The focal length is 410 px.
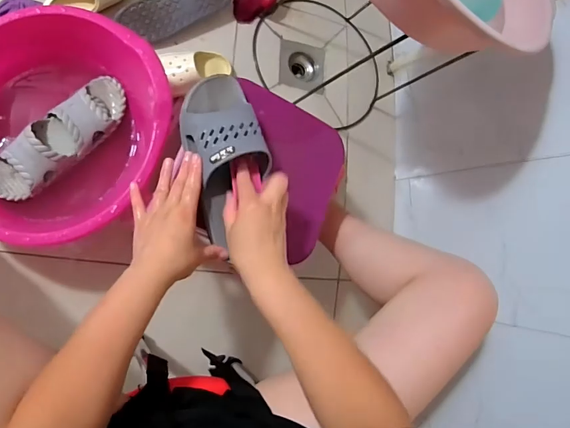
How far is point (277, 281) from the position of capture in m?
0.445

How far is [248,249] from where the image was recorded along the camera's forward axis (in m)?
0.461

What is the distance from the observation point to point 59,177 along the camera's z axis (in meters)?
0.650

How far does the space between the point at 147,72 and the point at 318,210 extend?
1.142 ft

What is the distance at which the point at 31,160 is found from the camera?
57.1cm

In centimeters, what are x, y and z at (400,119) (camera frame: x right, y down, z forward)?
(32.7, -25.8, 108.7)

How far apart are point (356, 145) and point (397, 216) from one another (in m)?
0.213

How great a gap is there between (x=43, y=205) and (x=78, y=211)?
68 millimetres

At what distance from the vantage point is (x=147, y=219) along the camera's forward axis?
1.573 ft

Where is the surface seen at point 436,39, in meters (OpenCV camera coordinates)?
(0.221, -0.240, 0.509)

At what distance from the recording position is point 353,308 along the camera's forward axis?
95.9 cm

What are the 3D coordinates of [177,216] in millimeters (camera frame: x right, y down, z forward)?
(-126, 2, 469)

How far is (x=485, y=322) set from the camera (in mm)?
519

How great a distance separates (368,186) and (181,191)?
2.087 feet

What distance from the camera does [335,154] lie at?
0.644 meters

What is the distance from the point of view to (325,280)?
0.980 meters

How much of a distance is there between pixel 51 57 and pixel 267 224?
55.0cm

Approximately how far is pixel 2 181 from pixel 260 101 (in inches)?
18.29
